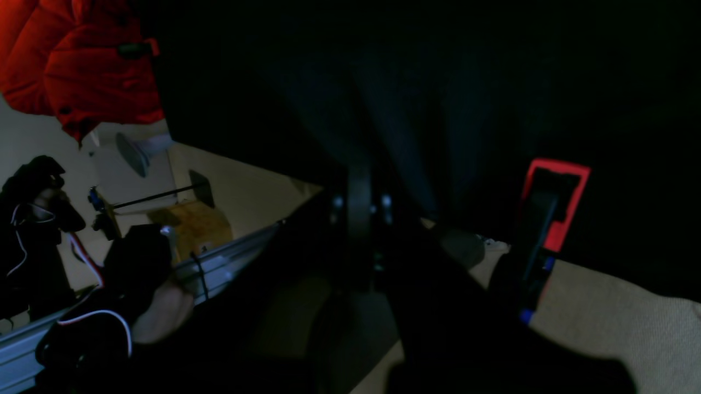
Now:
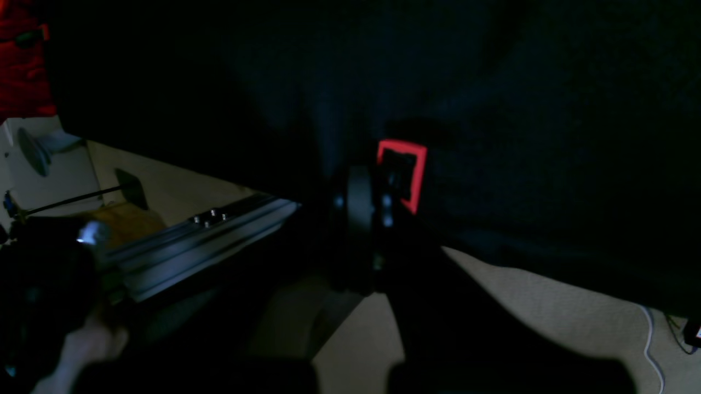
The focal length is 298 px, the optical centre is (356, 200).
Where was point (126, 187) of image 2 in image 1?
[197, 187]
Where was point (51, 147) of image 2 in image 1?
[149, 151]
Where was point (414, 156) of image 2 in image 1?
[575, 177]
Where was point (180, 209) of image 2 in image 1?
[243, 209]
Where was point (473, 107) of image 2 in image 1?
[657, 130]
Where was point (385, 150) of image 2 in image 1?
[538, 169]
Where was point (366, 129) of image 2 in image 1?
[512, 147]
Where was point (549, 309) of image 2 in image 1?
[639, 338]
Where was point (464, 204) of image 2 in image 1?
[630, 229]
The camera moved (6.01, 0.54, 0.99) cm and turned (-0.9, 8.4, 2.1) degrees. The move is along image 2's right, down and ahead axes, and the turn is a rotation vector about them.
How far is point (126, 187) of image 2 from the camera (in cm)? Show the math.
In image 1: (197, 187)
Lens distortion: small
Corrected for the turn = (197, 187) rotated by (0.9, -8.4, -2.1) degrees = (135, 188)
Shift in x = 135 - 126 = 9 px, too small to triangulate
Estimated depth ≈ 192.7 cm
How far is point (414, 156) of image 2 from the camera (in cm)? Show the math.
In image 1: (575, 177)
Lens distortion: small
Corrected for the turn = (575, 177) rotated by (0.9, -8.4, -2.1) degrees = (513, 168)
Shift in x = 513 - 414 = 99 px
Pixels from centre = 513 - 356 = 157 px
Depth = (focal length × move right - pixels from centre × move ahead) / shift = (298 × 6.01 - 157 × 0.99) / 99 = (1790.98 - 155.43) / 99 = 1635.55 / 99 = 16.5 cm
